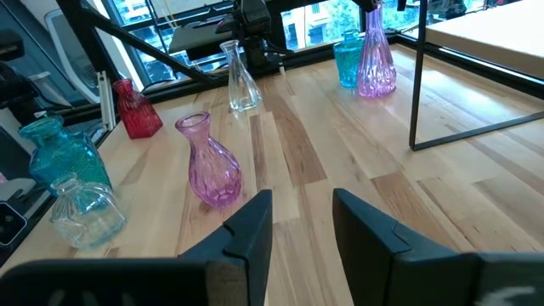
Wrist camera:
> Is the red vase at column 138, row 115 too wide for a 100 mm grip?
no
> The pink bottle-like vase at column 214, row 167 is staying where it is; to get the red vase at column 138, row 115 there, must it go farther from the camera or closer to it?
closer
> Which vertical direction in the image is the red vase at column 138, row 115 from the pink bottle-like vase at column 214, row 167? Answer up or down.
up
